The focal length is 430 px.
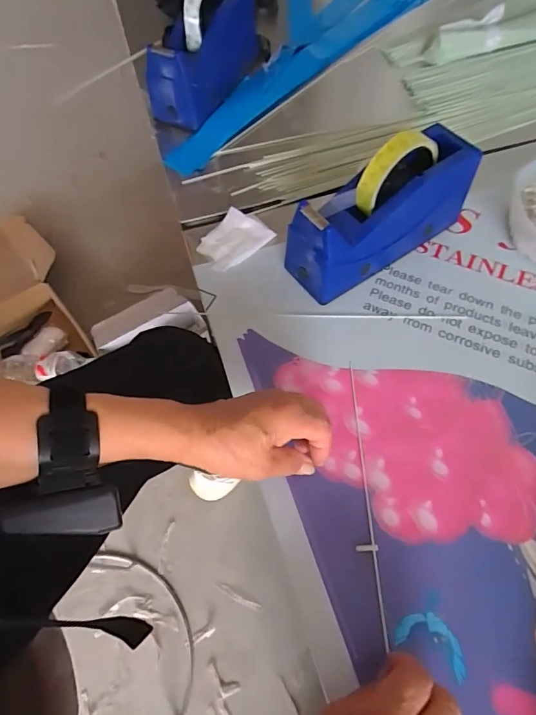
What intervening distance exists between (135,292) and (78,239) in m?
0.289

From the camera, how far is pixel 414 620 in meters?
0.328

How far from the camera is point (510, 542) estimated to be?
350mm

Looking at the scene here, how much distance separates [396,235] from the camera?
44.3 cm

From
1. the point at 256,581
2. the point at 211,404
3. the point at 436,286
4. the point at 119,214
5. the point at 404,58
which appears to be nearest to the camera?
the point at 211,404

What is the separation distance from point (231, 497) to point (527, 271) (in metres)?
0.599

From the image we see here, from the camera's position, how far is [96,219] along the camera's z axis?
45.37 inches

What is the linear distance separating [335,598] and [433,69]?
702 millimetres

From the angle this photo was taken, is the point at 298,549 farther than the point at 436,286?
Yes

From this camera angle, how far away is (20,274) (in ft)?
3.299

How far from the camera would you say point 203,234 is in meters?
0.516

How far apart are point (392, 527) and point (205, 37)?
61.5 centimetres

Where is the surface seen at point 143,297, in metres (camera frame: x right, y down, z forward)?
(-0.283, -0.138, 0.992)

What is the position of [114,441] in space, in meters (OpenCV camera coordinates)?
(-0.102, 0.056, 0.288)

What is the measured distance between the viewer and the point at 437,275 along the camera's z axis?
1.565 feet

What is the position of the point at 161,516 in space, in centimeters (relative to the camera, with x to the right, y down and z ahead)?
(-19.3, 28.9, 78.7)

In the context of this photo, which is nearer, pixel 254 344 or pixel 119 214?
pixel 254 344

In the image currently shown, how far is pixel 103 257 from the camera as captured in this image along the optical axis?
3.621 ft

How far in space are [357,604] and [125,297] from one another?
846 millimetres

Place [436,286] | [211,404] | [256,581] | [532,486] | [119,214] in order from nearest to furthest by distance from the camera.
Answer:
[211,404] → [532,486] → [436,286] → [256,581] → [119,214]

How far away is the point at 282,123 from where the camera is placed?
0.597m

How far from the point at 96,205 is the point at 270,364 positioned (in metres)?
0.966

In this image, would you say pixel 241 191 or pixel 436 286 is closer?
pixel 436 286
